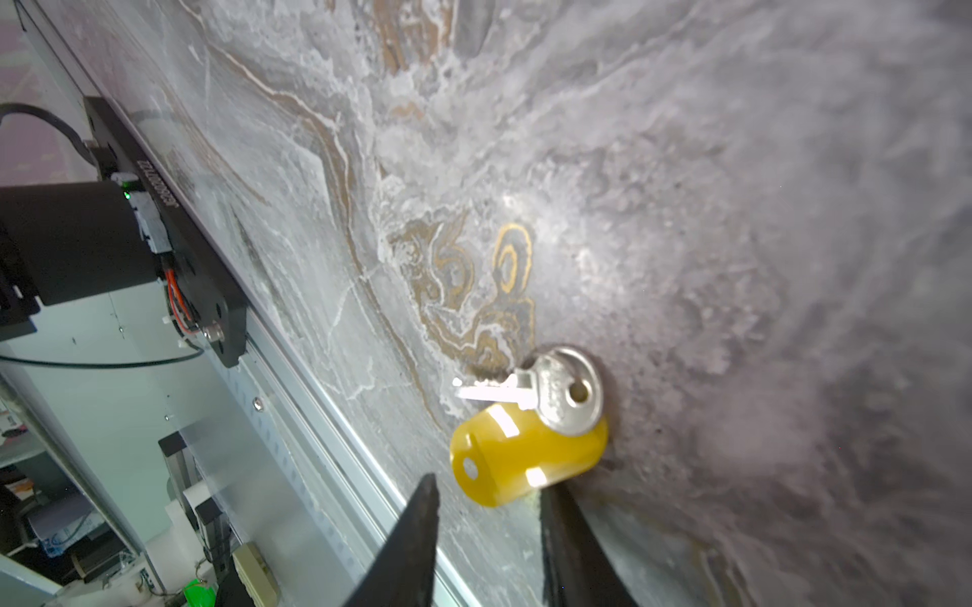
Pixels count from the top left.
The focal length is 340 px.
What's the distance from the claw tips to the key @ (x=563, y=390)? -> About 4.0 cm.
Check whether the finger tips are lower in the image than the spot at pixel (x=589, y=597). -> No.
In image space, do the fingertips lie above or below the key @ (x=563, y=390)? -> Below.
